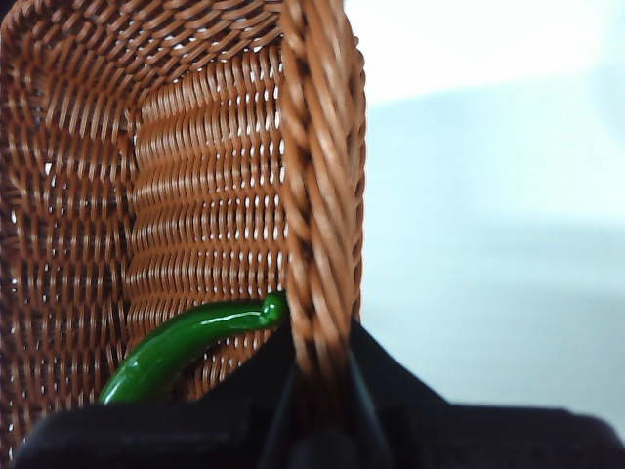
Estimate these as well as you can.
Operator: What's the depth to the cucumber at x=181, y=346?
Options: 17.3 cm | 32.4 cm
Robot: 17.3 cm
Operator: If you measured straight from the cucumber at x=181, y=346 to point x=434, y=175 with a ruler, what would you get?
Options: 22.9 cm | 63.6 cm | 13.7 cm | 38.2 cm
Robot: 22.9 cm
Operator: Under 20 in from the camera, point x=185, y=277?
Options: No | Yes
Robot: Yes
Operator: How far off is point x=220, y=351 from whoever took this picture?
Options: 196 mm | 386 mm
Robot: 196 mm
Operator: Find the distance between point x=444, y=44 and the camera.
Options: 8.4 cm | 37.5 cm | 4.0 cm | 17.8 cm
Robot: 37.5 cm
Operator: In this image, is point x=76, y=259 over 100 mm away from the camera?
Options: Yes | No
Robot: Yes
